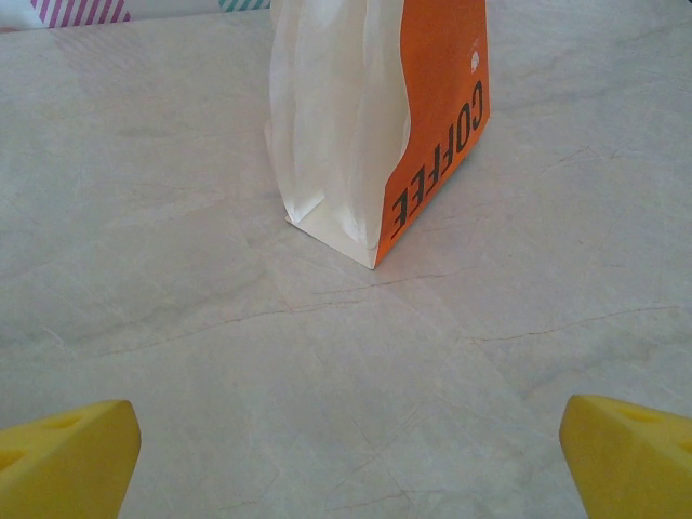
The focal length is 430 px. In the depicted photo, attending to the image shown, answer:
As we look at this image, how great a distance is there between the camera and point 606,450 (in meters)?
0.079

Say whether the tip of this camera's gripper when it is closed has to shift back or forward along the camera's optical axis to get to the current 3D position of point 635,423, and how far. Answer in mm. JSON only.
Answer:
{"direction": "back", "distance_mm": 18}

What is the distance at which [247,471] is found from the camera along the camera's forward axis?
5.72 inches

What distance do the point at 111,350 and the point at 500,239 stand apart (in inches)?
7.09

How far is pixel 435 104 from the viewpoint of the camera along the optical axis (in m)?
0.175

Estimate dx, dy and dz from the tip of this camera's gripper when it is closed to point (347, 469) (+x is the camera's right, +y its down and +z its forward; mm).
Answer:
(1, 36, 51)

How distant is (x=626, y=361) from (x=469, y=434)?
68 millimetres

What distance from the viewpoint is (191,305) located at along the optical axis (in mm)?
190

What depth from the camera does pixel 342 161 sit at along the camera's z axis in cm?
18.1

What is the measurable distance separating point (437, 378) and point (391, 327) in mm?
28

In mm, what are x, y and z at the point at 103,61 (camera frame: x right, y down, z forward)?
(-197, -166, 349)

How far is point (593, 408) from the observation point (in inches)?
3.23

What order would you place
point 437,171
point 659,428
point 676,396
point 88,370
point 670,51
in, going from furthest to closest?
1. point 670,51
2. point 437,171
3. point 88,370
4. point 676,396
5. point 659,428

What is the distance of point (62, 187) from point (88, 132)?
0.183ft

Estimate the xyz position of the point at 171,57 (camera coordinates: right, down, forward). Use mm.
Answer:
(-138, -166, 344)

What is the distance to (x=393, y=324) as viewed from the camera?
0.578 feet

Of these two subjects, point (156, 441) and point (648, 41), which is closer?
point (156, 441)

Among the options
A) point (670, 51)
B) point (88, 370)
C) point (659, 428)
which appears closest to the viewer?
point (659, 428)

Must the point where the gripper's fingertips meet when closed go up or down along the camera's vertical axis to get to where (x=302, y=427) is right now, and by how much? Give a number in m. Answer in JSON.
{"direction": "down", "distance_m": 0.025}

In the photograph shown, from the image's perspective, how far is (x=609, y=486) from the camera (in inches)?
3.07

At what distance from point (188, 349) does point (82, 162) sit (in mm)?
165

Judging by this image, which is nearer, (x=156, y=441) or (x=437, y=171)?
(x=156, y=441)

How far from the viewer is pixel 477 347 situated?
16.7cm

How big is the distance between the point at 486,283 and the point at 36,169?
0.275 meters

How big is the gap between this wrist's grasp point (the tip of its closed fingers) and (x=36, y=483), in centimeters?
5.6

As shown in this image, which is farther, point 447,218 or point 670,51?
point 670,51

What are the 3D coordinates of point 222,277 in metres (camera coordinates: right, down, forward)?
(-0.056, 0.008, 0.199)
